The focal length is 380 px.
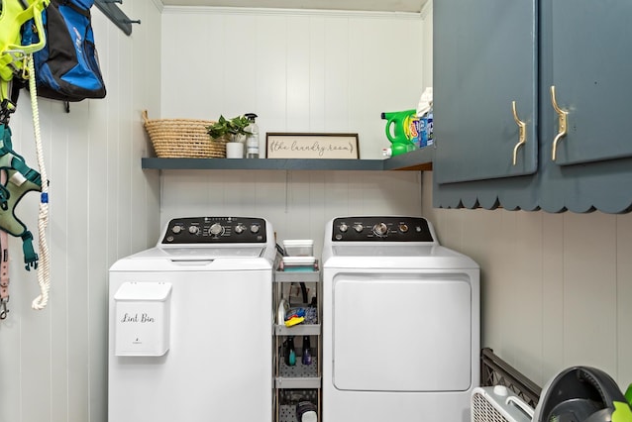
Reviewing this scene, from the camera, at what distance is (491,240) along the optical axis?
1437 mm

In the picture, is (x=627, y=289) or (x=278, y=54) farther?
(x=278, y=54)

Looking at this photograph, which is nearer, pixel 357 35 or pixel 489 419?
pixel 489 419

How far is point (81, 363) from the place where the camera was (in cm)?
132

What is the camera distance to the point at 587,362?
96 cm

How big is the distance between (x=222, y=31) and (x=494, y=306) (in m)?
1.95

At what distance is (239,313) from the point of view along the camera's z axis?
4.49 feet

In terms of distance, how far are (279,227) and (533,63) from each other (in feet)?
5.29

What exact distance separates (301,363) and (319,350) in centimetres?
24

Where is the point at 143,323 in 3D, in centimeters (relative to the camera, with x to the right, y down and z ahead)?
(-59, 38, 128)

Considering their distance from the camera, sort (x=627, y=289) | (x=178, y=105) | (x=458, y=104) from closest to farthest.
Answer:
(x=627, y=289)
(x=458, y=104)
(x=178, y=105)

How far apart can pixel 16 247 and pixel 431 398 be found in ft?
4.65

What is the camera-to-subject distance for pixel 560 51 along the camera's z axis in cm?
64

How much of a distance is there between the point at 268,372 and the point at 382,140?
4.60 feet

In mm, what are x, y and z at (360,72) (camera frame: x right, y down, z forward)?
(253, -795, 2167)

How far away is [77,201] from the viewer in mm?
1296

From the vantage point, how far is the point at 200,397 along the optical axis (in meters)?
1.35

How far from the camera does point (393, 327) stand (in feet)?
4.60

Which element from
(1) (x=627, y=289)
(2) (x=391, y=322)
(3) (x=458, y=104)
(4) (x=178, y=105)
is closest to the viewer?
(1) (x=627, y=289)

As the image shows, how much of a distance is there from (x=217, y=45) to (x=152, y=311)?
1.53 meters

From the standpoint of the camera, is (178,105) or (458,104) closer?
(458,104)

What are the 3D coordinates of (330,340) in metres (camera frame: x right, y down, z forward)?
(0.05, 0.49, 1.42)

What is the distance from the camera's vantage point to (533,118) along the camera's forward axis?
0.70 meters
